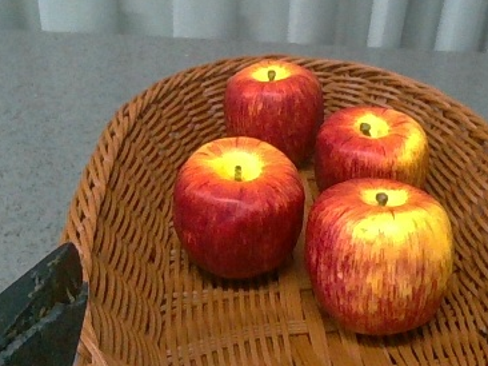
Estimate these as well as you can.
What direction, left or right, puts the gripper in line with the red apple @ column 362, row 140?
right
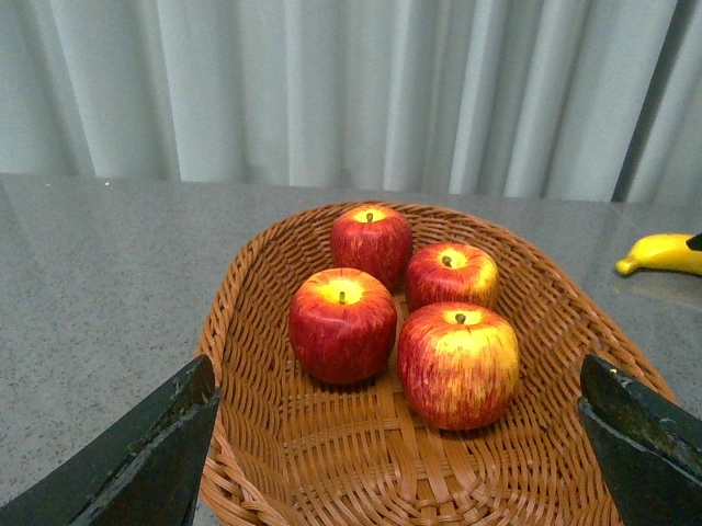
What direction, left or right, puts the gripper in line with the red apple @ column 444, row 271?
right
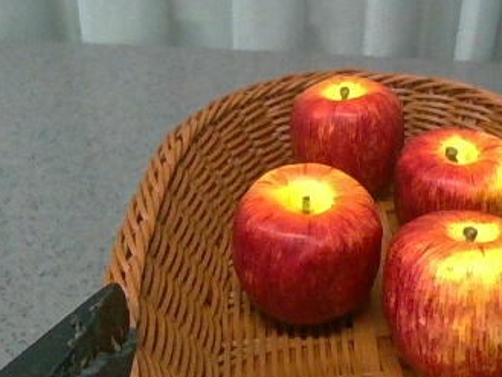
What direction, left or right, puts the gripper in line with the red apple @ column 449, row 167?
right
